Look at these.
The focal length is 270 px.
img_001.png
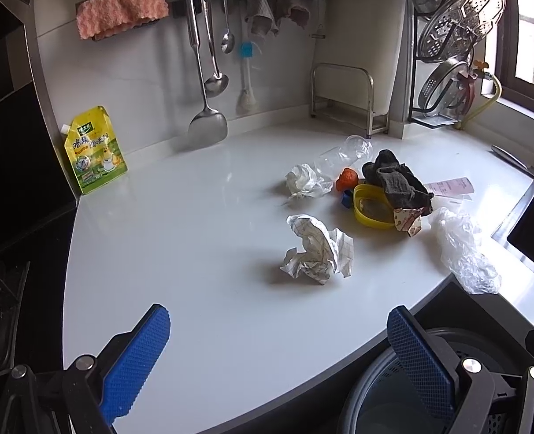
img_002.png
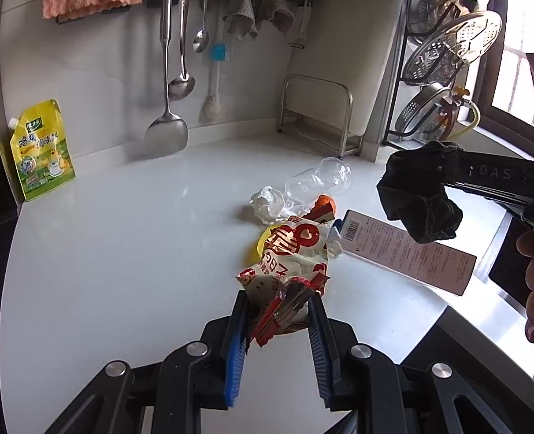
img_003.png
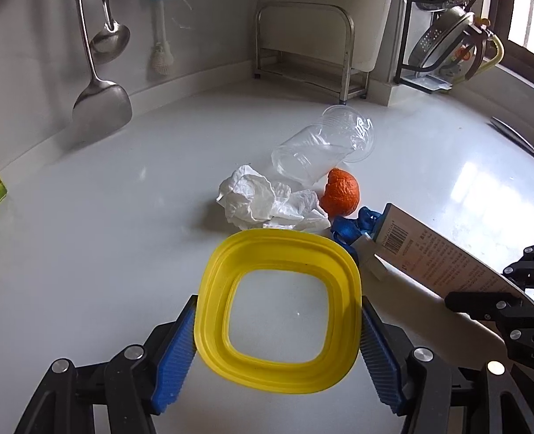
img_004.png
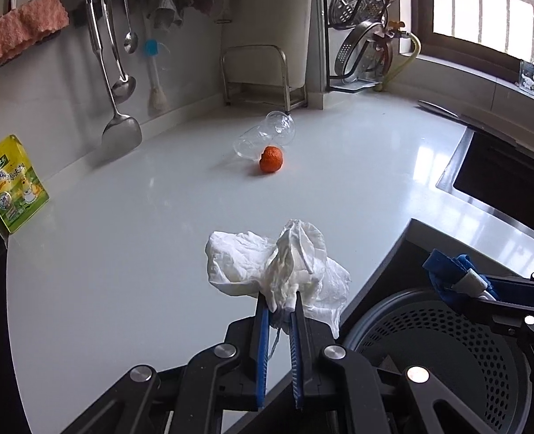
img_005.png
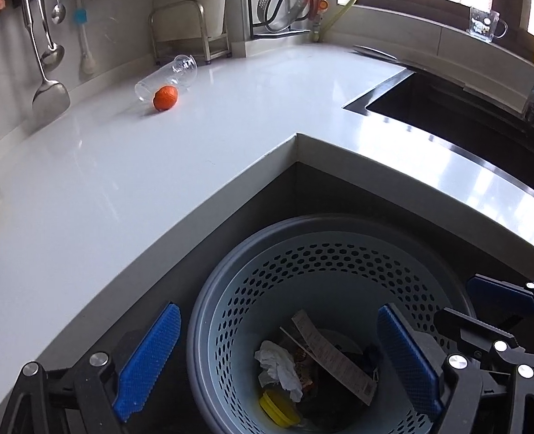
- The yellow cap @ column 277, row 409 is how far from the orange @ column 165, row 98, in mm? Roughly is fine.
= 468
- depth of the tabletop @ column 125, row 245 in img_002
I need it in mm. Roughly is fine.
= 315
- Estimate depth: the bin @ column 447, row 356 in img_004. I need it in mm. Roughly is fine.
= 322
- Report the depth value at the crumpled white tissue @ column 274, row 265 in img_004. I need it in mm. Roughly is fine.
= 121
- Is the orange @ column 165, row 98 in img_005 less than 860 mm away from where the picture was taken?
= Yes.
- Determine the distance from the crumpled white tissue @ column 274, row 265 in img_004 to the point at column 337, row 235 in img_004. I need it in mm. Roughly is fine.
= 186
